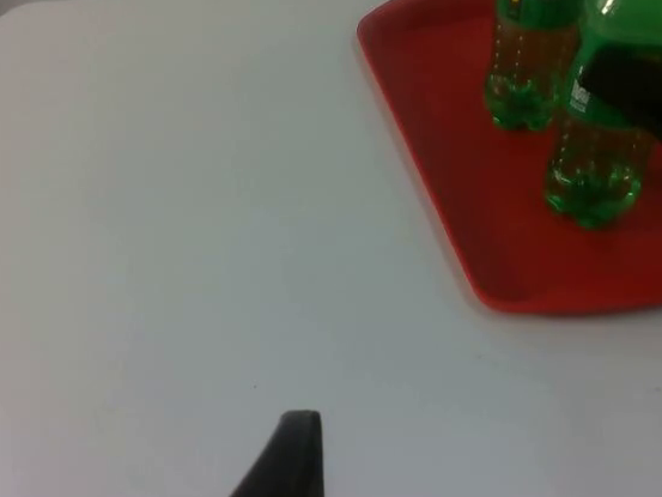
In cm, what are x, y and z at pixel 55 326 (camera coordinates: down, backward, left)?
(5.1, -48.1, 17.8)

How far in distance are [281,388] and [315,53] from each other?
34.6 centimetres

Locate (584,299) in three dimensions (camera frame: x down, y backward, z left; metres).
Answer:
(0.033, -0.463, -0.160)

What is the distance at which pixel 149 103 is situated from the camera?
24.83 inches

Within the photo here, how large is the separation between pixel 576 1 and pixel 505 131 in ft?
0.382

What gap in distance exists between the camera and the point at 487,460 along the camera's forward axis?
40.7 centimetres

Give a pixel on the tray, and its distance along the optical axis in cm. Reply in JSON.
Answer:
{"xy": [456, 138], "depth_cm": 58.4}

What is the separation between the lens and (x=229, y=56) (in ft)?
2.200

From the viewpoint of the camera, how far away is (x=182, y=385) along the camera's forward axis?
0.448 m

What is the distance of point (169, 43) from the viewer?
689 millimetres

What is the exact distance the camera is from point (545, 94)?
1.840 ft

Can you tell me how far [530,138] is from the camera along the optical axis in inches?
22.84

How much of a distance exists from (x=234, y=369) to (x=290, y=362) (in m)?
0.035

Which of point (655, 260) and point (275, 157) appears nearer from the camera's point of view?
point (655, 260)

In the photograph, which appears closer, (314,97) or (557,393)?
(557,393)

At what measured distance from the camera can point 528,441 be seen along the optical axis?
16.29 inches

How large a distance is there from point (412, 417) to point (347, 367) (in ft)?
0.167

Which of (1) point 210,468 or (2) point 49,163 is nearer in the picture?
(1) point 210,468
